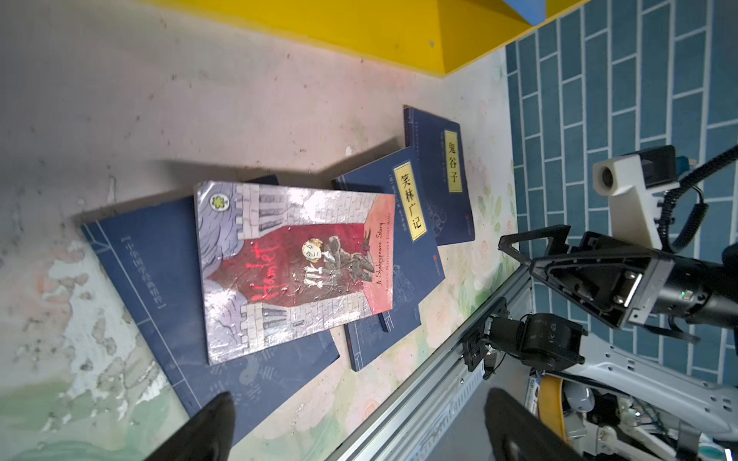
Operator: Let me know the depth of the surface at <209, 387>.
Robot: 19.9 cm.
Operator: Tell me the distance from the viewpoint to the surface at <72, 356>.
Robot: 15.9 cm.
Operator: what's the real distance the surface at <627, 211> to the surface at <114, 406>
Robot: 43.7 cm.
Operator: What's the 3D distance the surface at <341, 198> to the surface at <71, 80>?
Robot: 19.3 cm.
